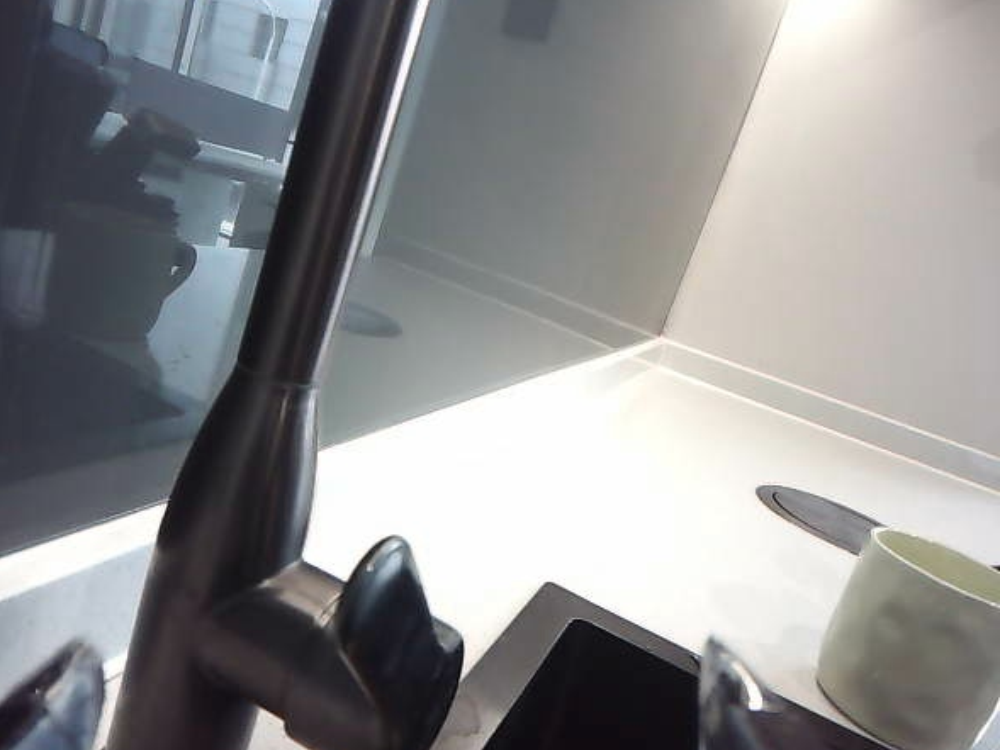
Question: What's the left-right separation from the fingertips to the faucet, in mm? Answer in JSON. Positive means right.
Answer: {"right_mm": -52}

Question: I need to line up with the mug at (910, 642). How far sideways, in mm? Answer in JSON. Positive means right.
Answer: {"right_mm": 234}

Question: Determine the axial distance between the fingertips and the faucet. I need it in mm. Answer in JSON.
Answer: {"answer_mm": 81}

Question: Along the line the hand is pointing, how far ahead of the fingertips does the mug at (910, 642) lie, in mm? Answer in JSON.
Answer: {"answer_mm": 216}

